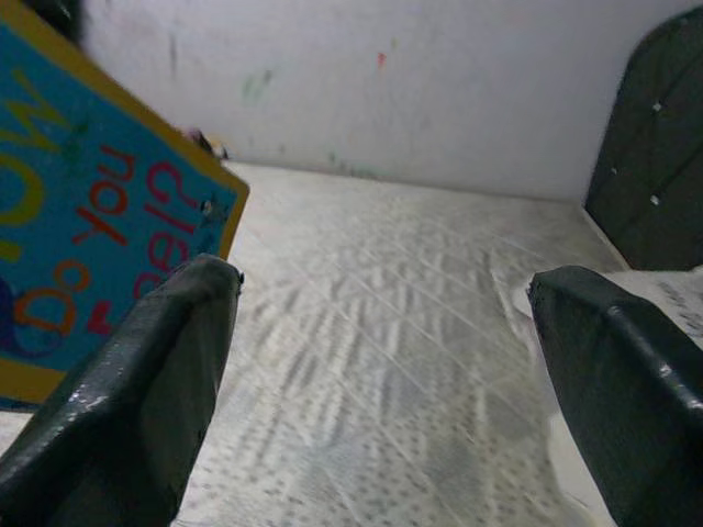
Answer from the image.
point (266, 272) depth from viewpoint: 94.6 cm
point (99, 125) → point (587, 255) length: 114.2 cm
farther of point (205, 156) and point (99, 125): point (205, 156)
point (637, 331) distance to camera: 6.9 cm
range point (49, 339) to point (637, 331): 24.0 cm
point (587, 255) z distance from camera: 111.7 cm
